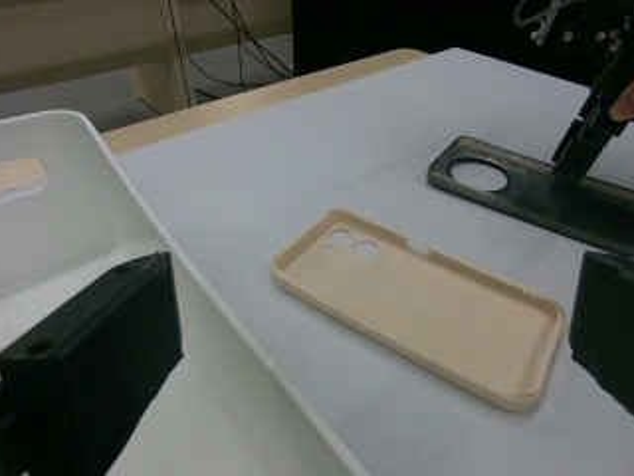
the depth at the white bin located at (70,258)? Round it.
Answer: roughly 29 centimeters
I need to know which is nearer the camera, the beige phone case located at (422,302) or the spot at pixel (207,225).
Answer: the beige phone case located at (422,302)
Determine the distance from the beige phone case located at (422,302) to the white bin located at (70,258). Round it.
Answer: roughly 23 centimeters
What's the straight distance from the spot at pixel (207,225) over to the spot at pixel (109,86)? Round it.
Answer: roughly 237 centimeters
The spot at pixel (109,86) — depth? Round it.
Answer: roughly 231 centimeters
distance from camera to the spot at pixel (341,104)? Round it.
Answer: roughly 49 centimeters
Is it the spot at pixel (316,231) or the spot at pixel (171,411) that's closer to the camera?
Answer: the spot at pixel (171,411)
